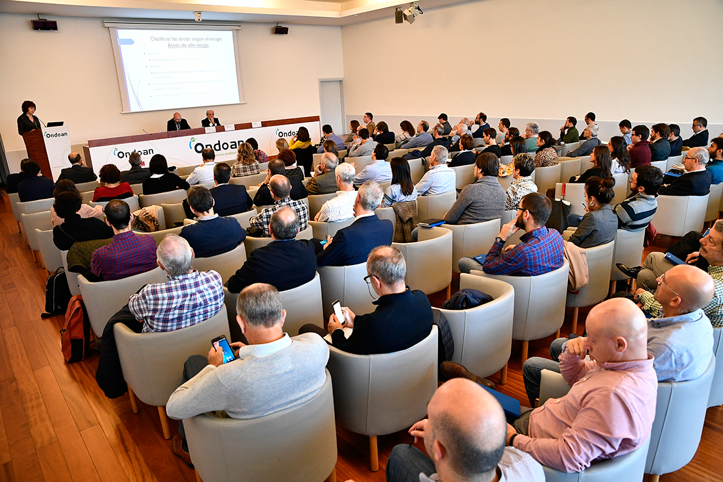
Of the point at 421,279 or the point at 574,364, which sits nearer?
the point at 574,364

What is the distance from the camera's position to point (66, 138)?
9.12 meters

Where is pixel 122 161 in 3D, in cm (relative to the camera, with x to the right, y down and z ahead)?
(-500, -167, 971)

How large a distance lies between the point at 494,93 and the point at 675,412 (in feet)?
38.0

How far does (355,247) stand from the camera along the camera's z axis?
337cm

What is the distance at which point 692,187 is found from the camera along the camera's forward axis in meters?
4.94

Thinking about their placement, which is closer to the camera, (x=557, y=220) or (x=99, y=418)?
(x=99, y=418)

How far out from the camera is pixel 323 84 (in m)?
16.1

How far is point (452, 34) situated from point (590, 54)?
394 cm

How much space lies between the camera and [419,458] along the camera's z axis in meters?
1.66

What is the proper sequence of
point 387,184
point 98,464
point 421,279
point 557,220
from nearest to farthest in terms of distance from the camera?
1. point 98,464
2. point 421,279
3. point 557,220
4. point 387,184

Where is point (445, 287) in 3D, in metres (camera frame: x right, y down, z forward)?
(0.75, 0.42, 4.16)

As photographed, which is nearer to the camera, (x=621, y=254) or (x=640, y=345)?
(x=640, y=345)

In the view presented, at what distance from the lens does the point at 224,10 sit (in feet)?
37.4

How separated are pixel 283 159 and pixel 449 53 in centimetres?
905

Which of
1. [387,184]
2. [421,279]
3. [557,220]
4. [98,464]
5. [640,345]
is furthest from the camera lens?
[387,184]

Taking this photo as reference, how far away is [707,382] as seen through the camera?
1966mm

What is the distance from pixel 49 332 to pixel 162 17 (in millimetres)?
9871

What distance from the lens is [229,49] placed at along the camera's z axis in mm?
13250

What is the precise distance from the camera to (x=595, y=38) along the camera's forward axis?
10.2 m

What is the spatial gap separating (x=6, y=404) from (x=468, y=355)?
3.12 meters

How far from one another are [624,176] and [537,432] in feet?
16.8

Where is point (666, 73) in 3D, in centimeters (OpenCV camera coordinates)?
(616, -338, 934)
